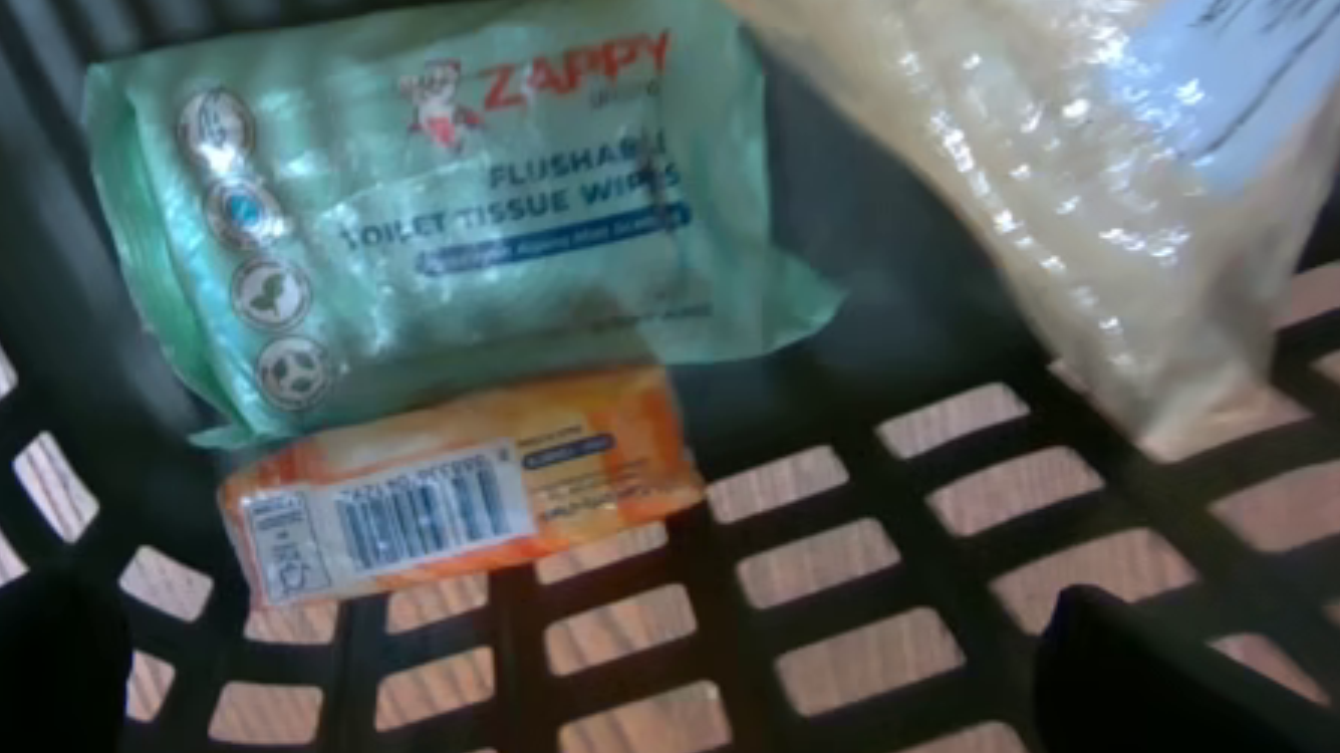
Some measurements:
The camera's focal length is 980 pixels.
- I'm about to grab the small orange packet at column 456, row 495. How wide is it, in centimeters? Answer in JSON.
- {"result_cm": 2.7}
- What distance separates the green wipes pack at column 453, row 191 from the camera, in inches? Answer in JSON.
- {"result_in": 6.7}
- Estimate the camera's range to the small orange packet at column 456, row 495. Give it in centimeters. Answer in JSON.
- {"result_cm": 15.5}
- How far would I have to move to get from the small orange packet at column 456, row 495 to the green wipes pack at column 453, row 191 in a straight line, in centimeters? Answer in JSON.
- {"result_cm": 5.2}
